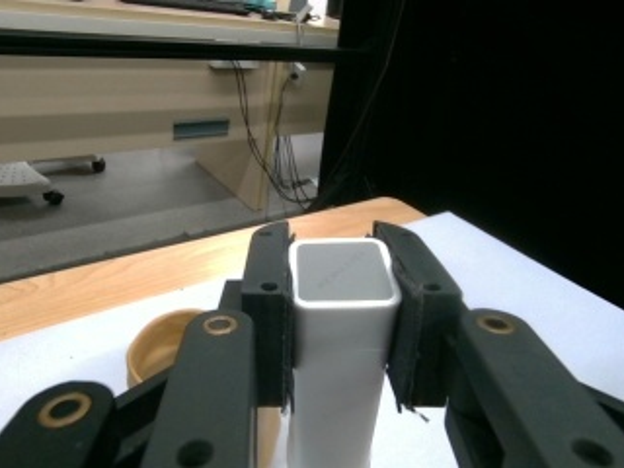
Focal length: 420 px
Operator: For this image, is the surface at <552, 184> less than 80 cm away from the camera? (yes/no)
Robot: No
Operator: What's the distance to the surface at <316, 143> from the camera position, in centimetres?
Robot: 201 cm
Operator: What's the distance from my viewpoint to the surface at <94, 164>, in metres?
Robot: 1.85 m
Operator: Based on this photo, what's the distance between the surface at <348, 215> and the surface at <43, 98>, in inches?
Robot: 39 in
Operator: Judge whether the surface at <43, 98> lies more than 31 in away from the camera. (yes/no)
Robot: Yes
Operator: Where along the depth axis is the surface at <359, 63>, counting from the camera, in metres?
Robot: 1.32 m
